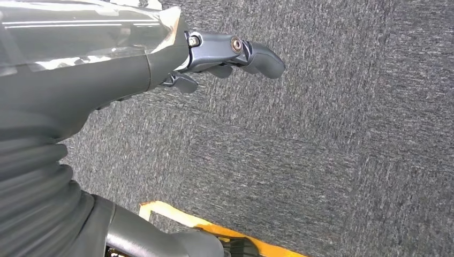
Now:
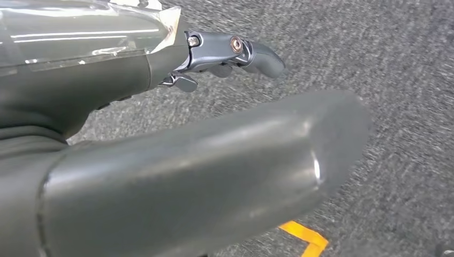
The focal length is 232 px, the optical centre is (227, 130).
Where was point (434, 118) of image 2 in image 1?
[396, 113]
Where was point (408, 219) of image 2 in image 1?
[410, 226]
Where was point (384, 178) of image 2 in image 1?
[368, 184]
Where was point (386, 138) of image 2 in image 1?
[357, 143]
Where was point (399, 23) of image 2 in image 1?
[332, 38]
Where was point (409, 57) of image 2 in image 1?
[352, 63]
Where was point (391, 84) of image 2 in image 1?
[344, 90]
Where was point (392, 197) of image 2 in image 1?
[385, 204]
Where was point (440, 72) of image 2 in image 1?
[385, 70]
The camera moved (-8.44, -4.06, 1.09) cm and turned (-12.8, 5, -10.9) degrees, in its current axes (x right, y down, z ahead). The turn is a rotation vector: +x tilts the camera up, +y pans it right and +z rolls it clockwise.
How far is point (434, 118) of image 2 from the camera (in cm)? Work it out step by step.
Same point in image 1: (396, 113)
Lens distortion: small
With the camera's turn undone = (396, 113) rotated by (12.8, -5, 10.9) degrees = (376, 92)
Parallax in x = 376 - 434 = -58 px
Pixels from centre = 376 - 227 = 149 px
Depth = (focal length * move right - pixels from centre * move ahead) / parallax = (232 * (-8.44) - 149 * 1.09) / (-58) = (-1958.08 - 162.41) / (-58) = -2120.49 / (-58) = 36.6 cm
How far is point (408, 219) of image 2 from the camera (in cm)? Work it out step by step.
Same point in image 1: (410, 226)
Lens distortion: small
With the camera's turn undone = (410, 226) rotated by (12.8, -5, 10.9) degrees = (354, 193)
Parallax in x = 354 - 408 = -54 px
Pixels from centre = 354 - 227 = 127 px
Depth = (focal length * move right - pixels from centre * move ahead) / parallax = (232 * (-8.44) - 127 * 1.09) / (-54) = (-1958.08 - 138.43) / (-54) = -2096.51 / (-54) = 38.8 cm
